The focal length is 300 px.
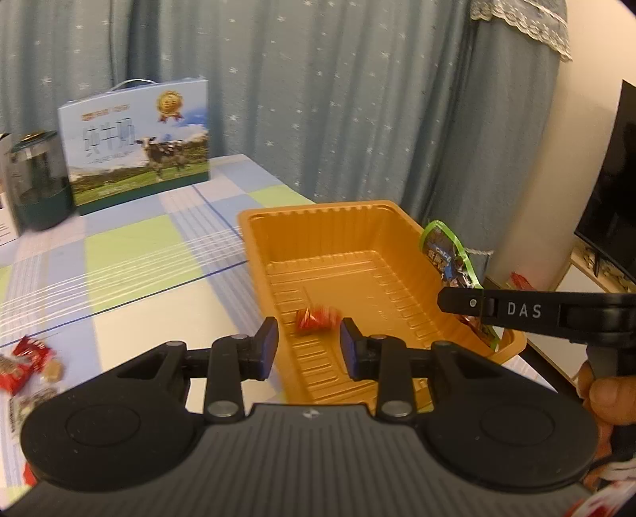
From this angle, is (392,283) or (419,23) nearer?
(392,283)

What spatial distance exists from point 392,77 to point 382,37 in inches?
6.13

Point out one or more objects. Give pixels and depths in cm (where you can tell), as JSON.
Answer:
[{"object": "dark jar", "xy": [35, 179]}, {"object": "dark TV", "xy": [612, 191]}, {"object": "milk carton box", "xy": [137, 144], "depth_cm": 42.9}, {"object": "orange tray", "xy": [318, 214], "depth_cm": 36.7}, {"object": "small red candy", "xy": [315, 318], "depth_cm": 28.6}]

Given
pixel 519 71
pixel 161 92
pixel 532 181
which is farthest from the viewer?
pixel 532 181

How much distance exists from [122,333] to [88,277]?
0.383ft

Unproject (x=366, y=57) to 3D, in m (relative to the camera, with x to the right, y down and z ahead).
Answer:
(0.192, -0.661, 0.846)

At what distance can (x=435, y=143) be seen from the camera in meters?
1.169

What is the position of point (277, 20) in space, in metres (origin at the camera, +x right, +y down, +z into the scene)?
(-0.085, -0.606, 0.602)

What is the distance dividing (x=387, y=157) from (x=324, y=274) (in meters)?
0.861

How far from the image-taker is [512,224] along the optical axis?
1254mm

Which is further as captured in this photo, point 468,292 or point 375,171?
point 375,171

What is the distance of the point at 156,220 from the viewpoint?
1.391ft

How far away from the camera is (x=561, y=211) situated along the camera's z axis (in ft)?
3.314

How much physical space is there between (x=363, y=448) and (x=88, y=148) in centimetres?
54.3

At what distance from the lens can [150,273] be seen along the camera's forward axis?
12.92 inches

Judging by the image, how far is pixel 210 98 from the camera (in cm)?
64.5

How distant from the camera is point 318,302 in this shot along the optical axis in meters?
0.324

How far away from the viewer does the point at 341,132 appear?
1.016 metres
